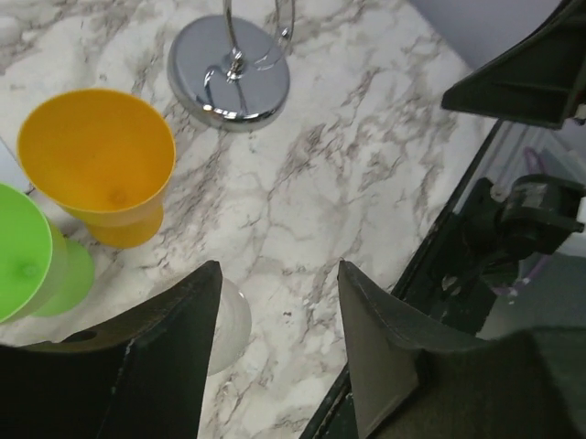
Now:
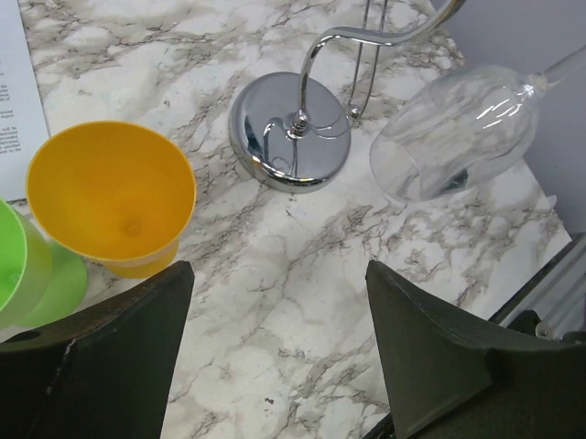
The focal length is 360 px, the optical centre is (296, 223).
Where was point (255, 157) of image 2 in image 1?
[206, 106]
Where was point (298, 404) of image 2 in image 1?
[312, 309]
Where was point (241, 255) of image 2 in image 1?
[222, 199]
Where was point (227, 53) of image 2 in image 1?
[143, 11]
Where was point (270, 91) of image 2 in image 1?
[198, 38]
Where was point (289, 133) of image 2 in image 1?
[229, 75]
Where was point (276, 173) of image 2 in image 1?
[229, 116]
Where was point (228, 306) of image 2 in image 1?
[226, 246]
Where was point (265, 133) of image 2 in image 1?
[206, 83]
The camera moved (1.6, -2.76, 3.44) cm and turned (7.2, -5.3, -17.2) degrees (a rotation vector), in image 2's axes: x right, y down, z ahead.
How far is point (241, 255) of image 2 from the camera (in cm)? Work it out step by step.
In image 1: (222, 199)
Lens distortion: small
With the camera's turn undone = (222, 199) rotated by (-7.2, 5.3, 17.2) degrees = (259, 228)
Shift in y = 228 - 255 = -27 px
Pixels from centre = 228 - 223 = 5 px
Depth = (focal length * move down - pixels from centre * move ahead) / shift = (360 * (-2.76) - 5 * 3.44) / (-27) = (-993.6 - 17.2) / (-27) = -1010.8 / (-27) = 37.4 cm
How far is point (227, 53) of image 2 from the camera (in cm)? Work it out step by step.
In image 1: (143, 11)
Lens distortion: small
With the camera's turn undone = (143, 11) rotated by (-7.2, 5.3, 17.2) degrees = (245, 45)
Shift in x = 245 - 227 = 18 px
Pixels from centre = 245 - 296 = -51 px
Depth = (focal length * move right - pixels from centre * move ahead) / shift = (360 * 1.6 - (-51) * 3.44) / 18 = (576 - (-175.44)) / 18 = 751.44 / 18 = 41.7 cm
